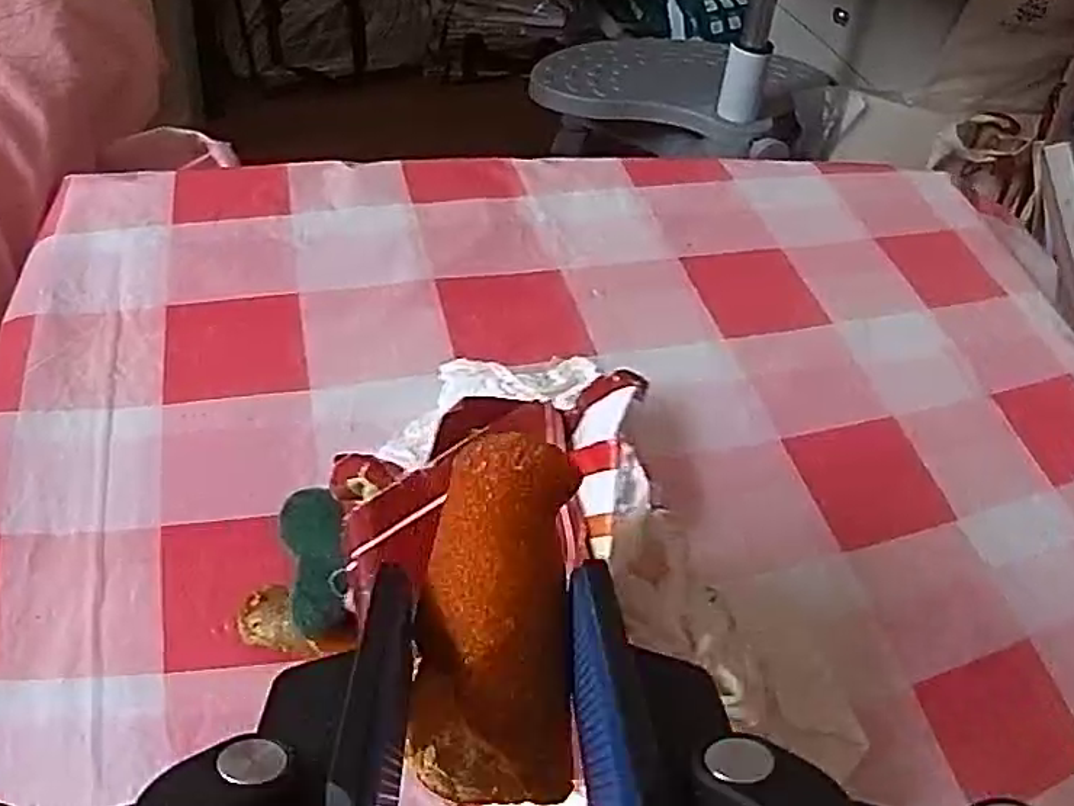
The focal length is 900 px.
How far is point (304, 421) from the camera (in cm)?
32.0
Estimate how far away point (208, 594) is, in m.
0.265
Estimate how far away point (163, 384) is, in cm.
32.6
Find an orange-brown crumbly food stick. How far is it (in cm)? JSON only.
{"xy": [489, 694], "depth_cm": 10.6}
